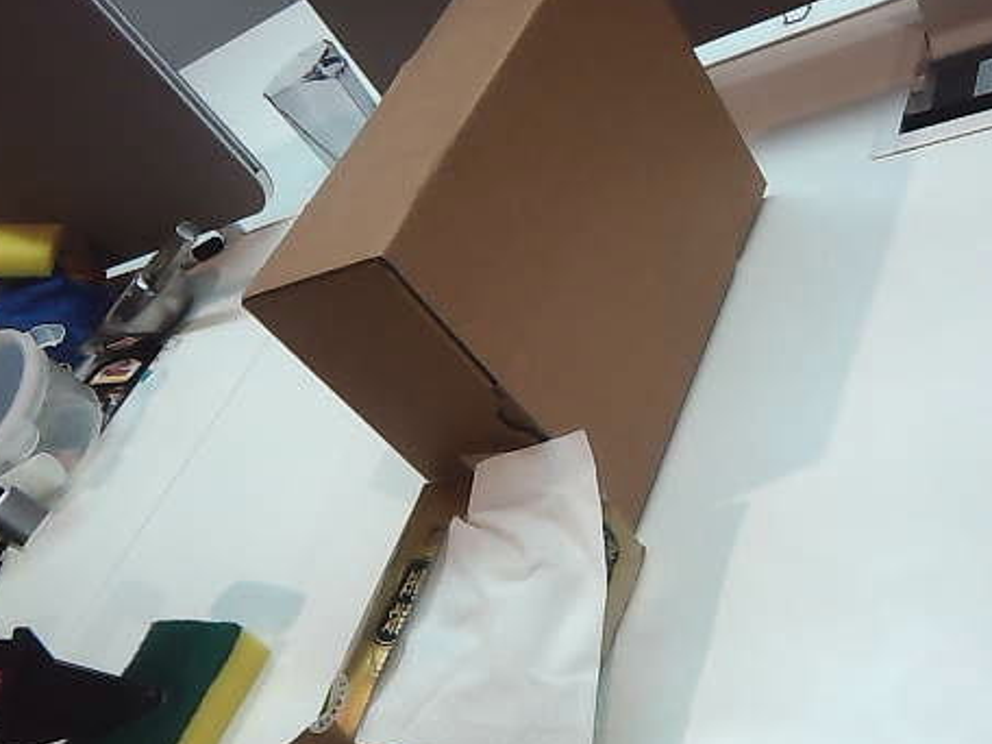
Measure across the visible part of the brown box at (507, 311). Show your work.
Physical size ~ 24.3 cm
Edge pixels: (407, 455), (690, 50)
Size in the image = sqrt((690 - 407)**2 + (455 - 50)**2) = 494 px
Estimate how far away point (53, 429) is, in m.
0.861
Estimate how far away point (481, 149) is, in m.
0.375
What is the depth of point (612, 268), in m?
0.431
